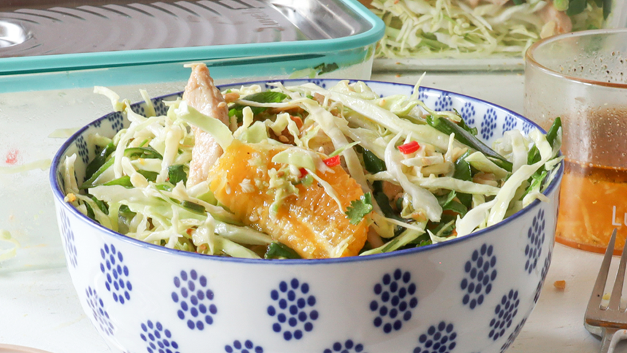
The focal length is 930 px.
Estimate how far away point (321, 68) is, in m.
0.358
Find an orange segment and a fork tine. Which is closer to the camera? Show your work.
Orange segment: pixel (294, 211), depth ≈ 25.6 cm
Fork tine: pixel (602, 275), depth ≈ 32.5 cm
Comparison: 25.6 < 32.5
Closer to the camera: orange segment
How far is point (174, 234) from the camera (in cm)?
25.7
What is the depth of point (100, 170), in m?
0.298
